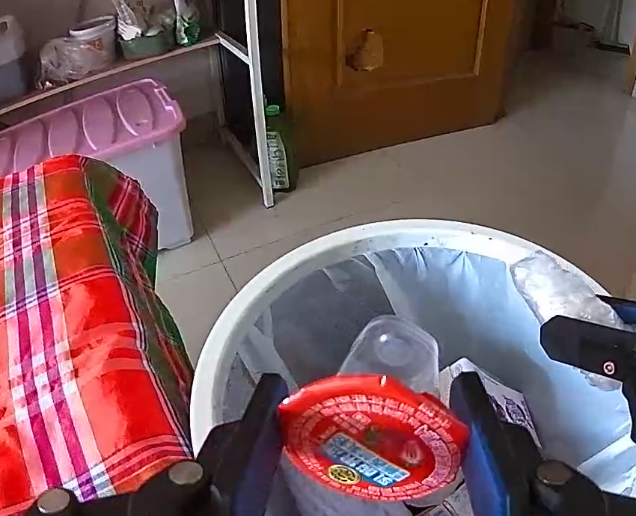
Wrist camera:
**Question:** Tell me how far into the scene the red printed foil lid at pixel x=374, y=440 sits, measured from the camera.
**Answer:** The z-distance from the camera to the red printed foil lid at pixel x=374, y=440 is 10.0cm.

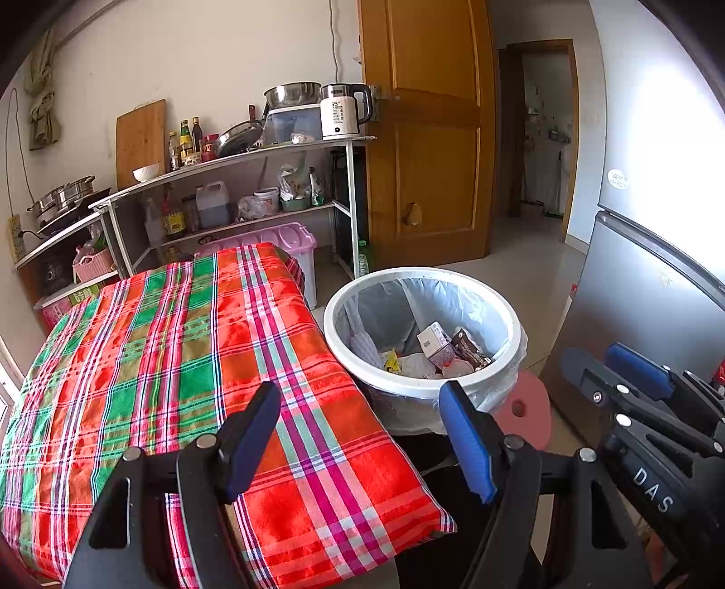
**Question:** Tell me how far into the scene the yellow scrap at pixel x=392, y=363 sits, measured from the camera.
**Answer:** The z-distance from the camera to the yellow scrap at pixel x=392, y=363 is 30.9cm.

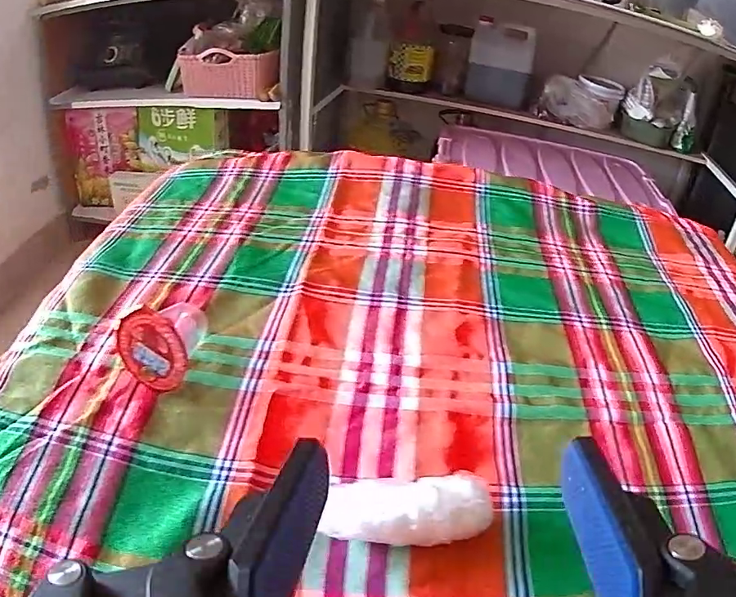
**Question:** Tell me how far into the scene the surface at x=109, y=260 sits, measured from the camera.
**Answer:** The z-distance from the camera to the surface at x=109, y=260 is 34.6cm.

